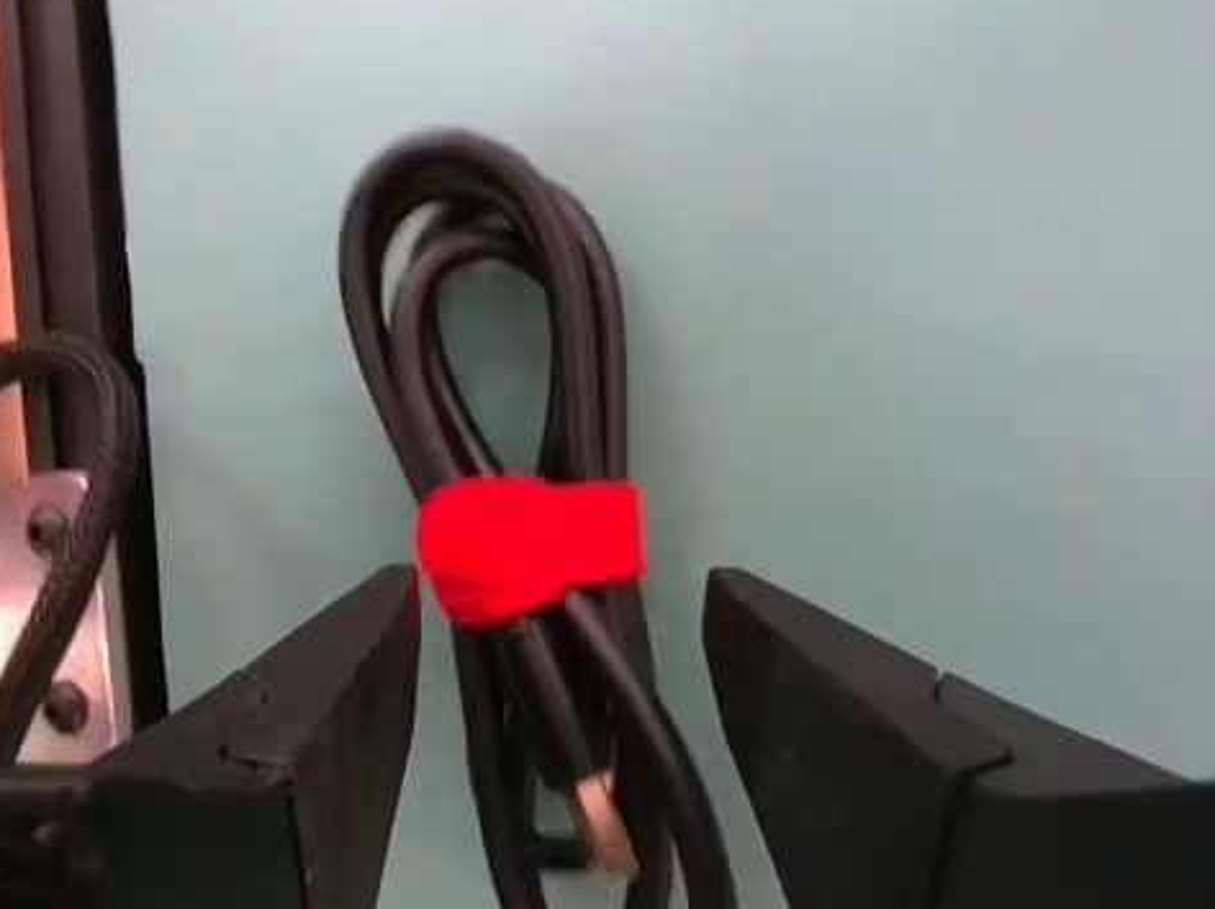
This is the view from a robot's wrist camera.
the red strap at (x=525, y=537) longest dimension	33 mm.
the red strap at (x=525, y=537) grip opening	19 mm.
